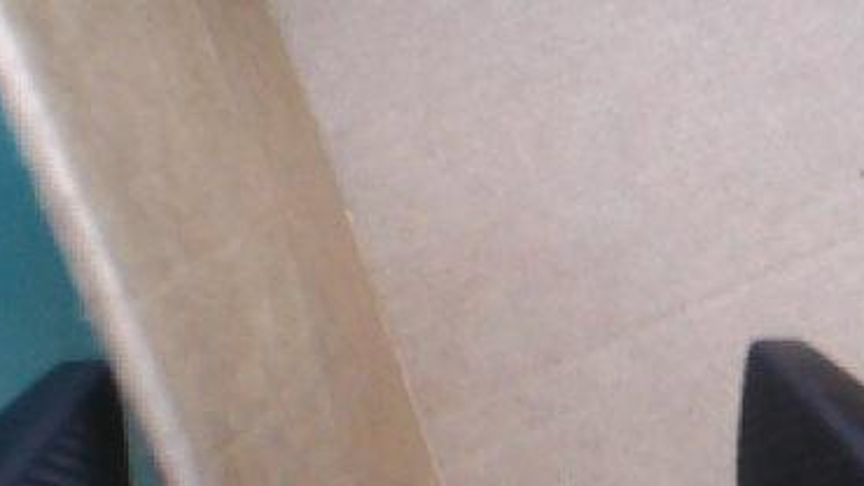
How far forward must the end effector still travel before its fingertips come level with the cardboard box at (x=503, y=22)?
9.7cm
